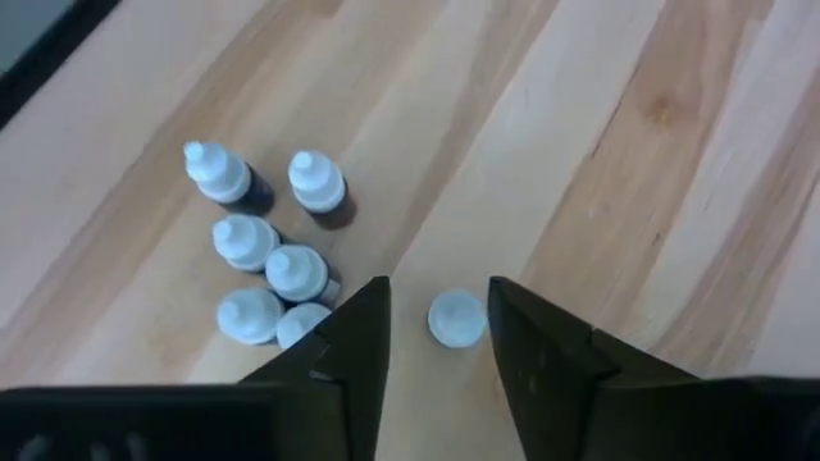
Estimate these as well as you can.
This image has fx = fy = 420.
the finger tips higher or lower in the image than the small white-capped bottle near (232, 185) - Lower.
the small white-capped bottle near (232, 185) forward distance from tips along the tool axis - 4.4 cm.
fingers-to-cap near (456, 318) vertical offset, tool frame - 2.6 cm down.
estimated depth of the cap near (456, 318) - 14.9 cm.
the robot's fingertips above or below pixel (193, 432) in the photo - Above.
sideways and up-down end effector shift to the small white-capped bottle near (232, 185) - 7.1 cm to the left, 2.0 cm up.
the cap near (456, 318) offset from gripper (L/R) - 0.7 cm to the right.
